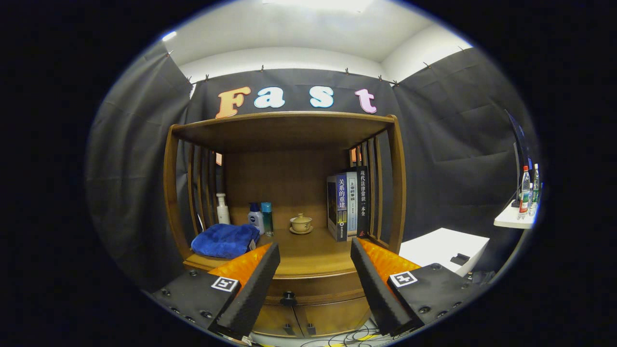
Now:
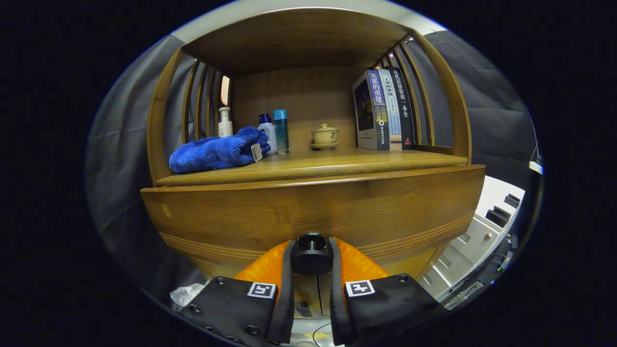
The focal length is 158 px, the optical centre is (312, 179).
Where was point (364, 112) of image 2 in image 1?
[332, 208]
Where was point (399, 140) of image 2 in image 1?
[354, 234]
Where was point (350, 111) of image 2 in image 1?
[323, 198]
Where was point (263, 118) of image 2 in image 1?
[253, 207]
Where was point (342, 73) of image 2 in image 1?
[320, 159]
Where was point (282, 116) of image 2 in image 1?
[268, 210]
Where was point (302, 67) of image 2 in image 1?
[286, 152]
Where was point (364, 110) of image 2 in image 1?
[332, 207]
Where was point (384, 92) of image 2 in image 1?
[348, 197]
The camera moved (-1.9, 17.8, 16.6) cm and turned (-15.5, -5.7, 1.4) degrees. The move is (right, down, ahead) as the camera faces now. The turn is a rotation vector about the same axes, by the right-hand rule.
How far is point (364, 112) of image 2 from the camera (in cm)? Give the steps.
In image 1: (332, 208)
Lens distortion: too large to triangulate
Depth by eye ≈ 38.8 cm
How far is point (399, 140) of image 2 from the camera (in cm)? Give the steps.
In image 1: (354, 234)
Lens distortion: too large to triangulate
Depth by eye ≈ 33.5 cm
